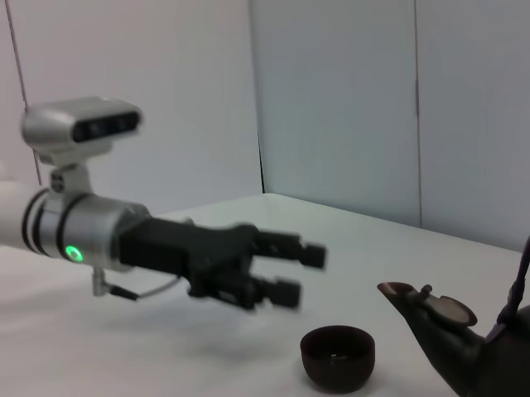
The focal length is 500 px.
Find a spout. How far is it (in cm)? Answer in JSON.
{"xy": [451, 346], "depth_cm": 24.4}
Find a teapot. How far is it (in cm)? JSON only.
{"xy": [490, 365], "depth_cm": 22.8}
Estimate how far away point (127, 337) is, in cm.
44.5
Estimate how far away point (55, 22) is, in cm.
75.9
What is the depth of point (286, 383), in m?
0.358
